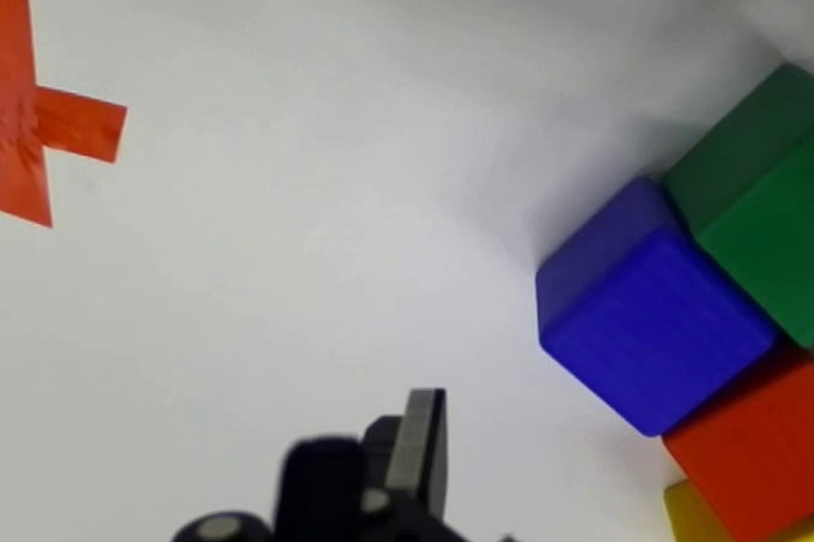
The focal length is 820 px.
Taking image rows numbered from the top, is the row of the red cube near <776, 444> minus the row of the blue cube near <661, 327> positive or negative? Answer: positive
Where would you grab the red cube near <776, 444>, its left or right side, to pull it in toward the middle of the image? Answer: left
If paint floods the photo upward from the bottom, does the red cube near <776, 444> stay clear of it longer than the blue cube near <661, 327>? Answer: no
